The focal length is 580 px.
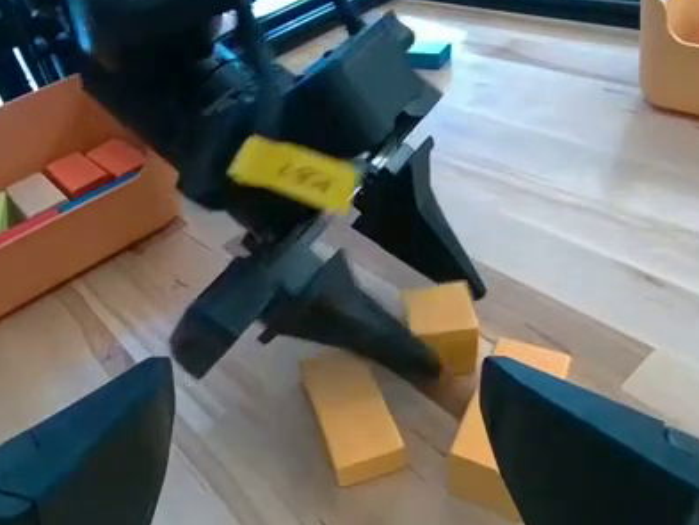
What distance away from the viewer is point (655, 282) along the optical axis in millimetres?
305

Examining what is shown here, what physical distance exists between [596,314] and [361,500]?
0.147 metres

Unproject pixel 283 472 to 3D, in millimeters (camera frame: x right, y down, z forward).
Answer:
(-28, 90, 244)

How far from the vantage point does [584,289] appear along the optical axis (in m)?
0.307

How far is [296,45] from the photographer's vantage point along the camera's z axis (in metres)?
0.623

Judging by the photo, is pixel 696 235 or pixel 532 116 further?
pixel 532 116

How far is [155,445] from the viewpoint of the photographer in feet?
0.298

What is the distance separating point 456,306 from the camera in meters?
0.253

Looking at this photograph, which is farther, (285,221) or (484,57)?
(484,57)

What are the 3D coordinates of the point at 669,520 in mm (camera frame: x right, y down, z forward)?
(34, 28, 66)

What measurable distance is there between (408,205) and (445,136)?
0.183 m

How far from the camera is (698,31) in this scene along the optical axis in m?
0.455

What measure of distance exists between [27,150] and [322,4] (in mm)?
397

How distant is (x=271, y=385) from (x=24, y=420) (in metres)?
0.131

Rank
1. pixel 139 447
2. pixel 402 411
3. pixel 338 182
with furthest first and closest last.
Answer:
pixel 402 411
pixel 338 182
pixel 139 447

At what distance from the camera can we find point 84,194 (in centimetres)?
36.9

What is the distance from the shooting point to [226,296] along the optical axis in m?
0.201

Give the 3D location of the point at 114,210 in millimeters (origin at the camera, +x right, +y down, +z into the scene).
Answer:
(-148, -33, 353)

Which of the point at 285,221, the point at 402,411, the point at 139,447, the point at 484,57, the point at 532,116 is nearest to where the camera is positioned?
the point at 139,447

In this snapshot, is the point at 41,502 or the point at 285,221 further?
the point at 285,221

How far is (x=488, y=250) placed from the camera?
338 mm

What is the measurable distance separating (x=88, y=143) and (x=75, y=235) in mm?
137

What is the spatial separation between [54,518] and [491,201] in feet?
1.122
